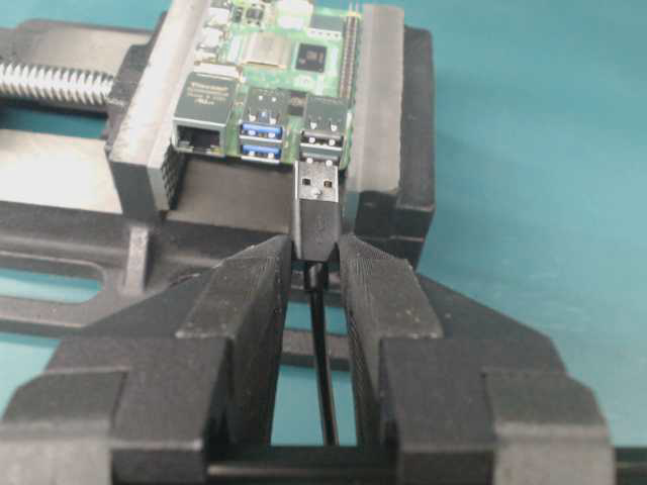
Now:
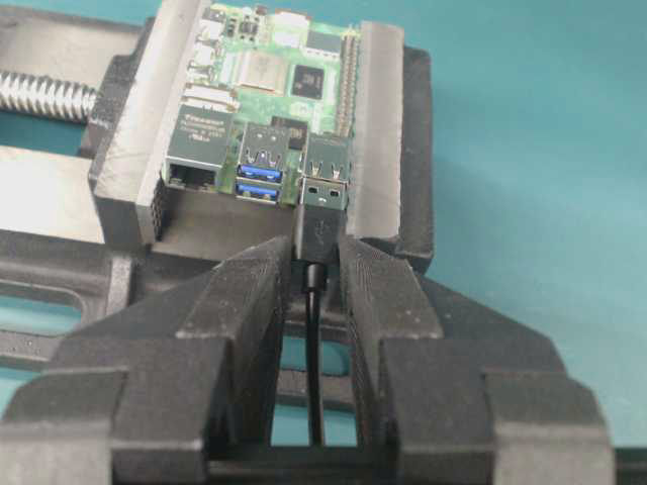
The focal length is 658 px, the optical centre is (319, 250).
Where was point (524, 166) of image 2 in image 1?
[535, 143]
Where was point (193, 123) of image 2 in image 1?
[199, 90]
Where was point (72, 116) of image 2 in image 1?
[93, 102]
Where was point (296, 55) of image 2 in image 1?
[300, 35]
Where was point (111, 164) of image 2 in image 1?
[125, 133]
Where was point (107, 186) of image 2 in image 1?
[121, 152]
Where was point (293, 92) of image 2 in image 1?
[297, 67]
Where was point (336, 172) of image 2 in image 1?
[333, 126]
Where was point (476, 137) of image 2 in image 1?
[487, 119]
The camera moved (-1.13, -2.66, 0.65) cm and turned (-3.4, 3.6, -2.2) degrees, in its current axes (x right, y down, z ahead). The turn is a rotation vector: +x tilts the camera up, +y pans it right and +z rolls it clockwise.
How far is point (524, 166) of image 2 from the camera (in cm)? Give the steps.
Same point in image 1: (535, 143)
Lens distortion: small
Without the rotation = (535, 143) rotated by (3.4, -3.6, 2.2) degrees = (497, 112)
Shift in y = 112 - 166 = -54 px
Pixels from centre = 112 - 250 = -138 px
Depth = (focal length × move down - pixels from centre × move ahead) / shift = (658 × (-2.66) - (-138) × 0.65) / (-54) = (-1750.28 - (-89.7)) / (-54) = -1660.58 / (-54) = 30.8 cm
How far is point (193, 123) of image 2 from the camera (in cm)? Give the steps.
Same point in image 1: (199, 90)
Lens distortion: small
Without the rotation = (199, 90) rotated by (3.4, -3.6, 2.2) degrees = (161, 40)
Shift in y = 40 - 123 = -83 px
Pixels from centre = 40 - 250 = -210 px
Depth = (focal length × move down - pixels from centre × move ahead) / shift = (658 × (-2.66) - (-210) × 0.65) / (-83) = (-1750.28 - (-136.5)) / (-83) = -1613.78 / (-83) = 19.4 cm
